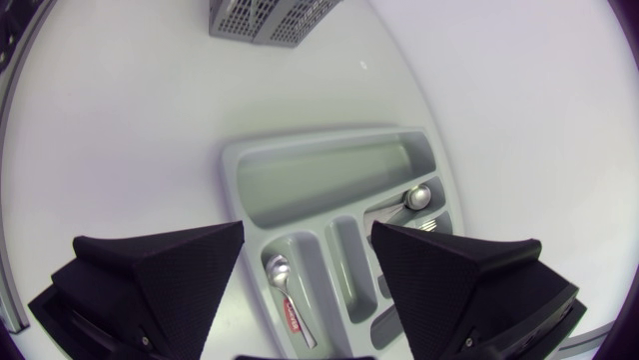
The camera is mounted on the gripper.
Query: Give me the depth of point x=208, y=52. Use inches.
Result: 9.4 inches
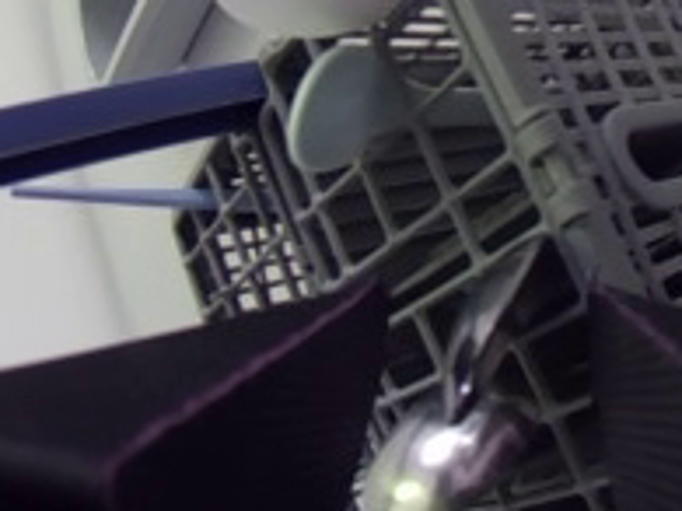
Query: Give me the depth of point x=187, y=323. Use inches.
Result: 22.6 inches
